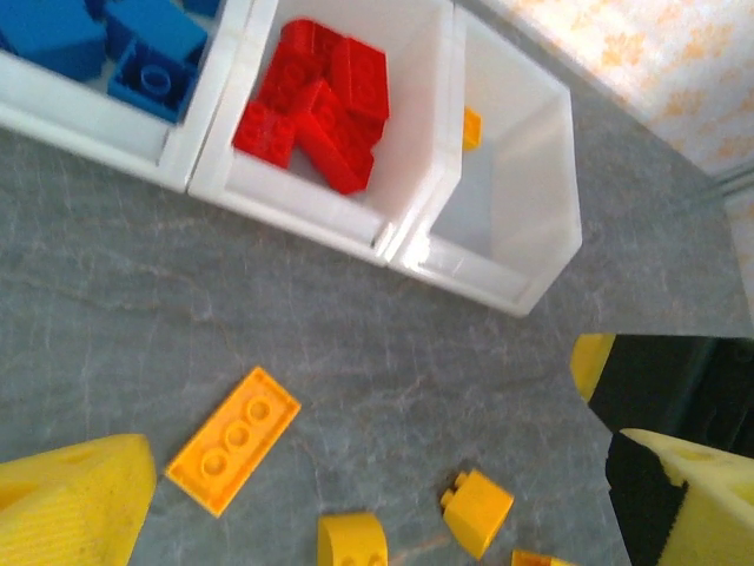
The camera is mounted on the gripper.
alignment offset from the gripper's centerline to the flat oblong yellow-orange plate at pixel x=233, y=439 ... left by 6.9 centimetres and down by 9.3 centimetres
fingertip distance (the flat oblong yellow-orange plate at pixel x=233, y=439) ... 15.2 centimetres
